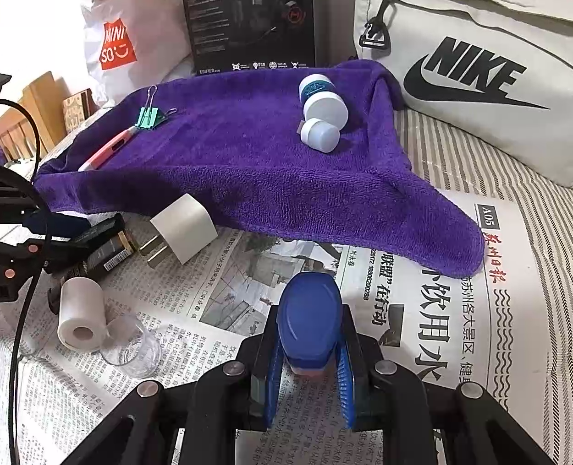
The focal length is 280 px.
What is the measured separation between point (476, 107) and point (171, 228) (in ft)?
0.879

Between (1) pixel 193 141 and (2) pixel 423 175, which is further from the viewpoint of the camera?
(1) pixel 193 141

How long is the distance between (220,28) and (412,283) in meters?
0.437

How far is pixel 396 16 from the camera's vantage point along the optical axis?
0.681 feet

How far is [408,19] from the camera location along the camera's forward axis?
20.2 cm

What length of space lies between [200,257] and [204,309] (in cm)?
3.5

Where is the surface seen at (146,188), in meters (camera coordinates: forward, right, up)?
(0.170, -0.094, 0.029)

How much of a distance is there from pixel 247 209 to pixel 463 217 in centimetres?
11.5

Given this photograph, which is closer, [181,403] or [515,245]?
[181,403]

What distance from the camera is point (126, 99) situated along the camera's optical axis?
0.316 metres

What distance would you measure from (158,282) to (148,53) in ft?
1.314

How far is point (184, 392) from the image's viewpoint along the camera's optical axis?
0.231 ft

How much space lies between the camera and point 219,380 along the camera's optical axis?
0.070 m

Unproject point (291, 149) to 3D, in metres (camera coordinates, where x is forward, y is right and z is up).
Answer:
(0.216, 0.004, 0.065)

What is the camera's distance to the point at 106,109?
1.418 ft

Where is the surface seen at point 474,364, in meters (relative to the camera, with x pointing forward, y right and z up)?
(0.094, 0.082, -0.059)

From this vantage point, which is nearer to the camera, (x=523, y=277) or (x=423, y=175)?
(x=523, y=277)

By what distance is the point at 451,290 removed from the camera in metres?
0.121

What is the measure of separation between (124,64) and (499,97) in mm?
504

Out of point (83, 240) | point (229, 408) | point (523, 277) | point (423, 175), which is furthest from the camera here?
point (423, 175)

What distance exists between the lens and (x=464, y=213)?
0.121m

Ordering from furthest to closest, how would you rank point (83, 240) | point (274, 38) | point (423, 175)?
point (274, 38) > point (423, 175) > point (83, 240)

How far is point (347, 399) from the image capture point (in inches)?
2.67
